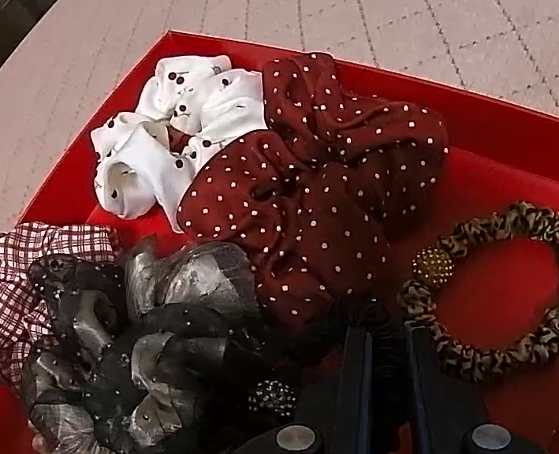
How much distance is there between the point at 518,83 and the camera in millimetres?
177

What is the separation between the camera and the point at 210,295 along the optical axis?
0.147m

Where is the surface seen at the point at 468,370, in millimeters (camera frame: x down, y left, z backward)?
(42, -54, -129)

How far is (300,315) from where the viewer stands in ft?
0.469

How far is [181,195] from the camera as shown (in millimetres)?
181

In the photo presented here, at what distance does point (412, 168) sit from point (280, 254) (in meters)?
0.050

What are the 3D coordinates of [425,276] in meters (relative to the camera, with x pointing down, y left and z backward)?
(0.016, -0.046, -0.147)

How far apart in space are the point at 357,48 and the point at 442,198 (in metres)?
0.101

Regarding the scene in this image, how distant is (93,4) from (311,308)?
0.434 m

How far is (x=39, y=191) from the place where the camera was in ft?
0.715

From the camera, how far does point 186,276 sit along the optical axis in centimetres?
15.3

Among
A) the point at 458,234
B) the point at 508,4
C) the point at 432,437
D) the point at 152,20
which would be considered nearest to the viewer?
the point at 432,437

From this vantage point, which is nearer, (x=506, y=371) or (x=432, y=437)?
(x=432, y=437)

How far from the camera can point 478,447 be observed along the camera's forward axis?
0.069 meters

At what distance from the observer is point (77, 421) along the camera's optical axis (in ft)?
0.466

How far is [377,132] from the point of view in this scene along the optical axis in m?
0.152

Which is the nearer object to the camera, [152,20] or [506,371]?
[506,371]

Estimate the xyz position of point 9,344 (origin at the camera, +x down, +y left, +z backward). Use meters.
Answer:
(0.052, 0.125, -0.191)

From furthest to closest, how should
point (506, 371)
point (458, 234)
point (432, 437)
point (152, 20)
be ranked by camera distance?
point (152, 20) > point (458, 234) > point (506, 371) > point (432, 437)

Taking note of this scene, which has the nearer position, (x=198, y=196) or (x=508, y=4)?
(x=198, y=196)

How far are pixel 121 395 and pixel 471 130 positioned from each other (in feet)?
0.465

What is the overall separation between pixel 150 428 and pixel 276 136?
0.108m

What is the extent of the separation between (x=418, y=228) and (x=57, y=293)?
4.89 inches
